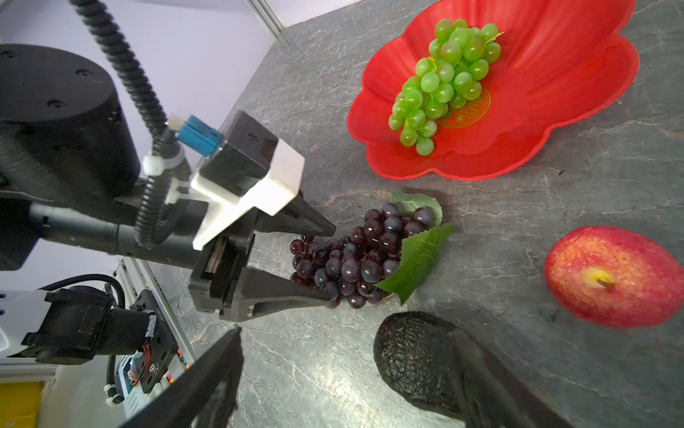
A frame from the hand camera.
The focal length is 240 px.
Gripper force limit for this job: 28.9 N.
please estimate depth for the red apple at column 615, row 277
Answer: I'd estimate 13.1 centimeters.
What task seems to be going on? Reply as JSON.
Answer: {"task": "picking up the dark grapes with a robot gripper"}
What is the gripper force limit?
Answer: 28.9 N
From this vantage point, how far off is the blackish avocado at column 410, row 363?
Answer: About 15.8 centimeters from the camera.
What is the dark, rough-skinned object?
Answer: It looks like an avocado.
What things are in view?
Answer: Robot arms, green grapes, dark grapes, red bowl, red fruit, avocado, grey tabletop
